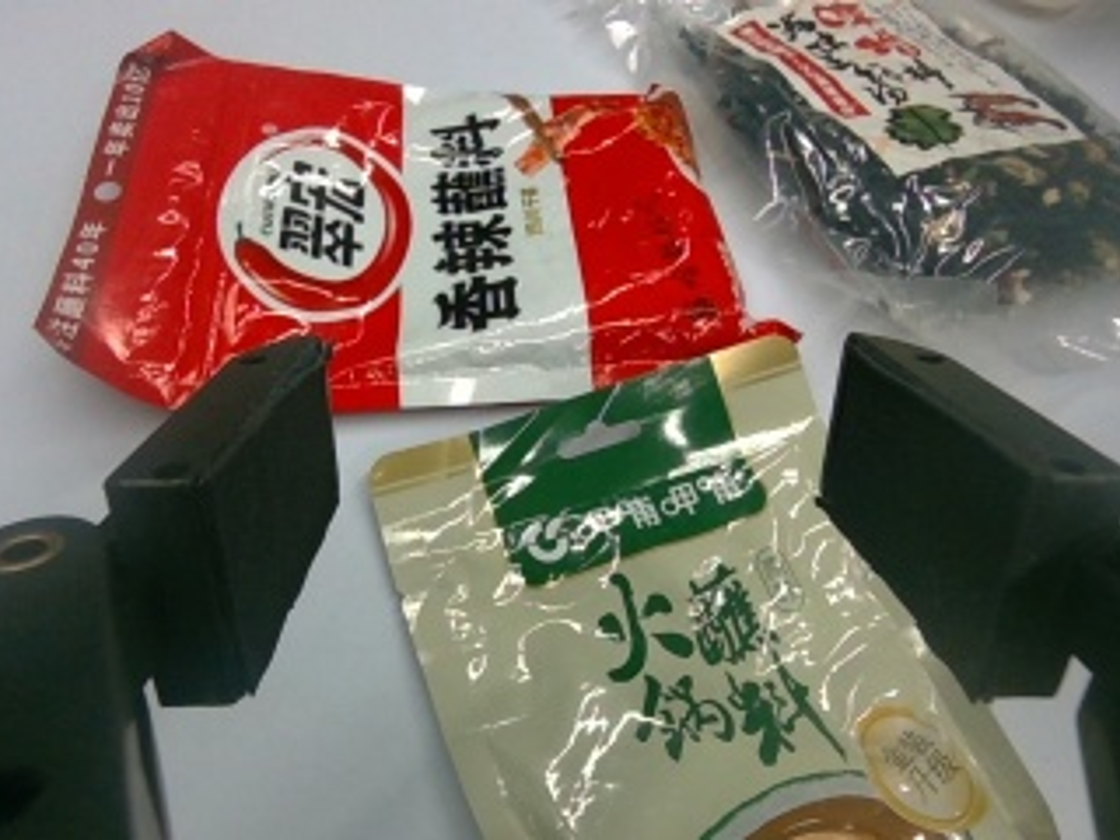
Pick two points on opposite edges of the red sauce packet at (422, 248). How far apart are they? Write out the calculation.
True span ≈ 20.7 cm
Opposite edges: (78, 208), (735, 286)
Span in the image = √((735 − 78)² + (286 − 208)²) = 662 px
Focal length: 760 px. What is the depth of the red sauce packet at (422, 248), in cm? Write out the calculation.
Depth = focal length × true span / span in the image = 760 × 20.7 / 662 = 23.8 cm
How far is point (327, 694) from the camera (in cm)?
18.0
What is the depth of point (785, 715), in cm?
18.1
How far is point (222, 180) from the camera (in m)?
0.256
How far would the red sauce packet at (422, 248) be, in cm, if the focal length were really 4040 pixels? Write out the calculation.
Depth = focal length × true span / span in the image = 4040 × 20.7 / 662 = 126.3 cm
